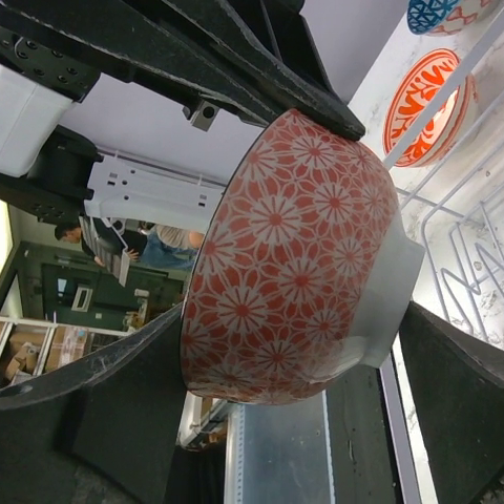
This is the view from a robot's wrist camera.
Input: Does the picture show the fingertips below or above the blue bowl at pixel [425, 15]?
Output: The fingertips appear below the blue bowl at pixel [425, 15] in the picture.
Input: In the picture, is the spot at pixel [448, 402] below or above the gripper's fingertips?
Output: The spot at pixel [448, 402] appears below the gripper's fingertips in the picture.
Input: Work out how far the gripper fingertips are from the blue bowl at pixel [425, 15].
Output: Around 43.9 cm, I'd say.
